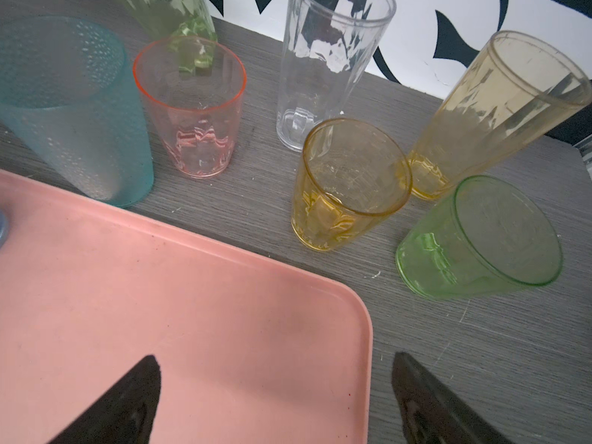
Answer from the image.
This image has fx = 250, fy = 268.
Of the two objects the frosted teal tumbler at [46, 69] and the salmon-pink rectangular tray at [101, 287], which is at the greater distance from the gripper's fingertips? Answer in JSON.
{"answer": "frosted teal tumbler"}
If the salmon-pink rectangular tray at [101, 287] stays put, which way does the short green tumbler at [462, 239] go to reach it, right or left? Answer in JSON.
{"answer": "left"}
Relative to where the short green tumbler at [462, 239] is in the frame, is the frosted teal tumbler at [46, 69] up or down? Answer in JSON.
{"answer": "up"}
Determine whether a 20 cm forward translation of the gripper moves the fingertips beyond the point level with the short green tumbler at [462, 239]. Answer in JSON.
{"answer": true}
